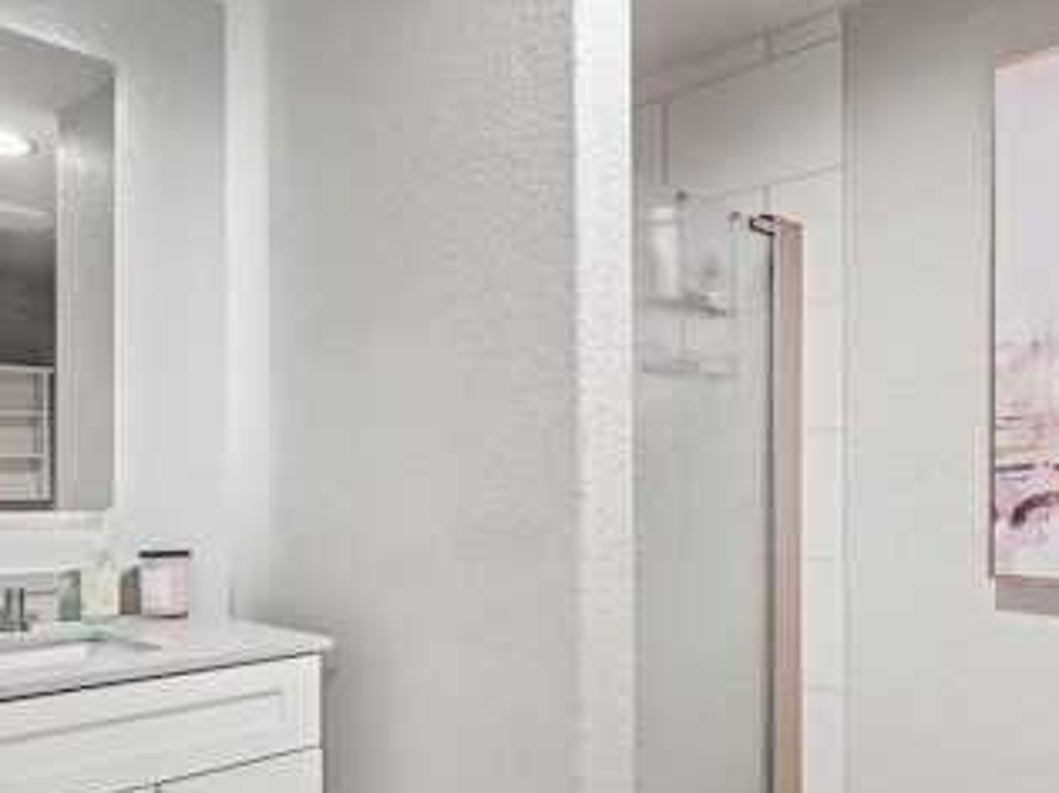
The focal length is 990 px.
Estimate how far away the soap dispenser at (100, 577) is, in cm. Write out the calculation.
Edge pixels: (102, 542), (102, 620)
True size: about 15.4 cm
Size in pixels = 620 - 542 = 78 px
Depth = focal length * true size / size in pixels = 990 * 15.4 / 78 = 195.5 cm
